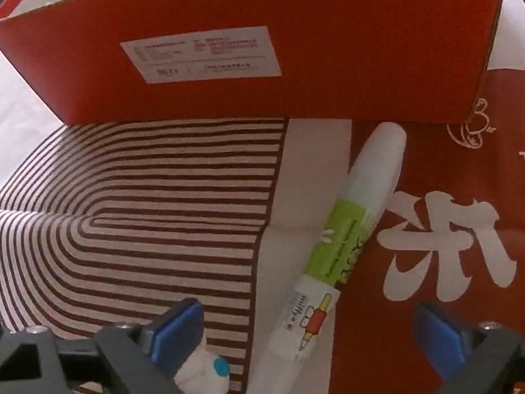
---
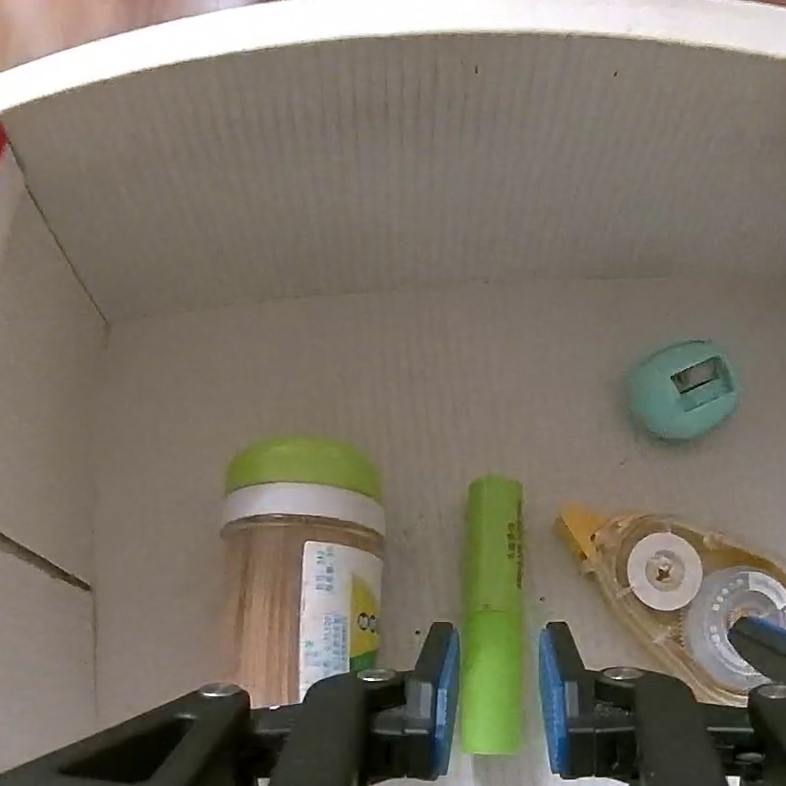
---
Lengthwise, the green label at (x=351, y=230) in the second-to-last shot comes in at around 0.034 meters.
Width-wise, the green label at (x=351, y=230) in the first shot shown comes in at 0.017 meters.
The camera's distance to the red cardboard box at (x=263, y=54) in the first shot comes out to 0.184 meters.
